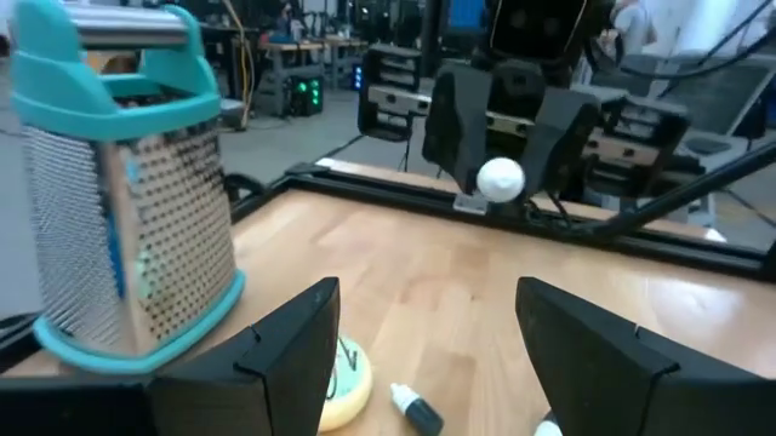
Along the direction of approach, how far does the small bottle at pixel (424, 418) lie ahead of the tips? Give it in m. 0.122m
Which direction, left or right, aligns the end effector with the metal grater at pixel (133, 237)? Left
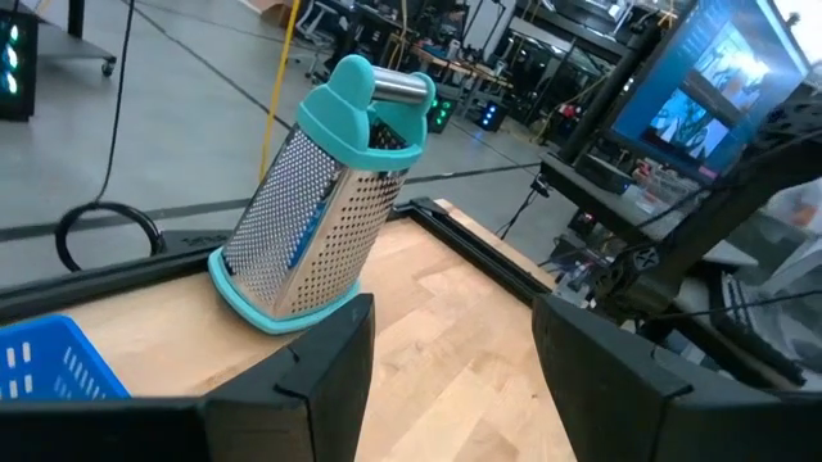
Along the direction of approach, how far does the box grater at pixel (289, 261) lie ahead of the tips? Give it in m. 0.230m
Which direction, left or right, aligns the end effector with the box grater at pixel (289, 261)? Left
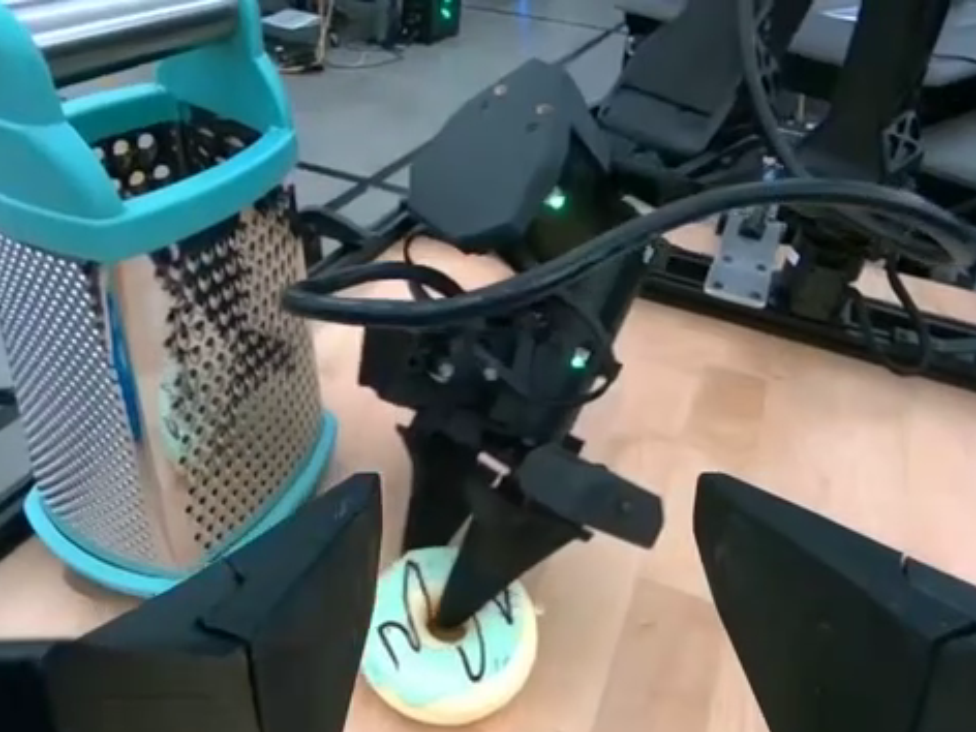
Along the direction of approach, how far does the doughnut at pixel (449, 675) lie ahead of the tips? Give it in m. 0.126m
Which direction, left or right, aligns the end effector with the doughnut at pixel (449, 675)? Left
